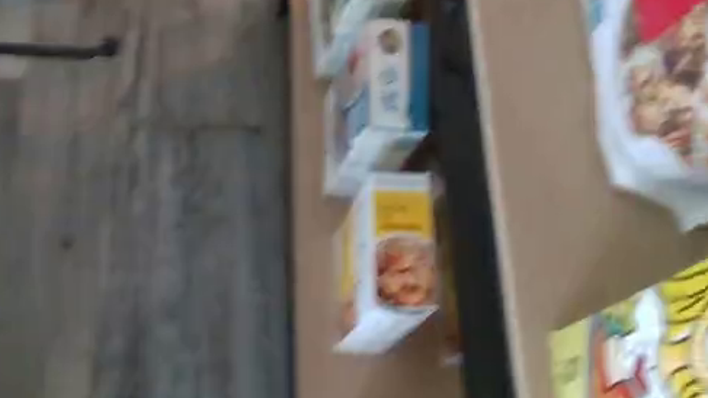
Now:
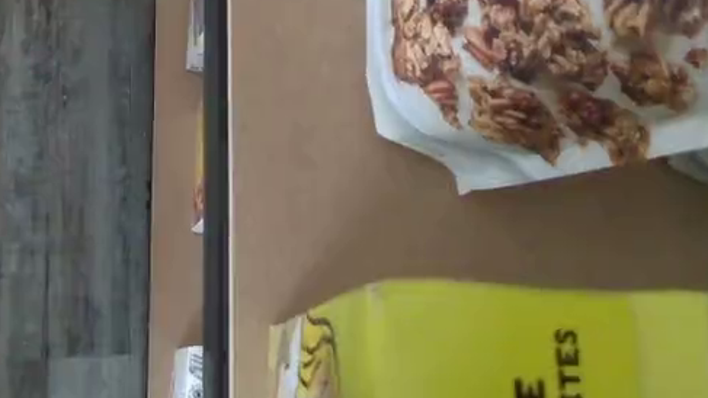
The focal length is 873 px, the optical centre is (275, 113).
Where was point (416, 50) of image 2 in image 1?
[654, 109]
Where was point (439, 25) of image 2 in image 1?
[677, 86]
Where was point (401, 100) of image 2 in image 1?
[640, 152]
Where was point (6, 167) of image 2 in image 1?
[158, 293]
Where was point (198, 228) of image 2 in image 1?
[344, 344]
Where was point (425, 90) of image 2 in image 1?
[663, 140]
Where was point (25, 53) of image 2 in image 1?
[174, 187]
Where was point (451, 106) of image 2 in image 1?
[688, 149]
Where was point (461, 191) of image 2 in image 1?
[686, 228]
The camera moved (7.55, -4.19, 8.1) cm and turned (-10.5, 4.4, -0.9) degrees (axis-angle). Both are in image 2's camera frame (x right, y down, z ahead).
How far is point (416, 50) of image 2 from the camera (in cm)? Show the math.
Match in image 1: (654, 109)
Lens distortion: small
With the camera's turn undone = (654, 109) rotated by (10.5, -4.4, 0.9) degrees = (584, -45)
Disparity in x = 584 - 416 = 168 px
Pixels from centre = 584 - 275 = 309 px
Depth = (focal length * move right - pixels from centre * move ahead) / disparity = (873 * 7.55 - 309 * 8.1) / 168 = (6591.15 - 2502.9) / 168 = 4088.25 / 168 = 24.3 cm
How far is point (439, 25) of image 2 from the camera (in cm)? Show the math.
Match in image 1: (677, 86)
Lens distortion: small
With the camera's turn undone = (677, 86) rotated by (10.5, -4.4, 0.9) degrees = (608, -68)
Disparity in x = 608 - 439 = 169 px
Pixels from centre = 608 - 275 = 333 px
Depth = (focal length * move right - pixels from centre * move ahead) / disparity = (873 * 7.55 - 333 * 8.1) / 169 = (6591.15 - 2697.3) / 169 = 3893.85 / 169 = 23.0 cm
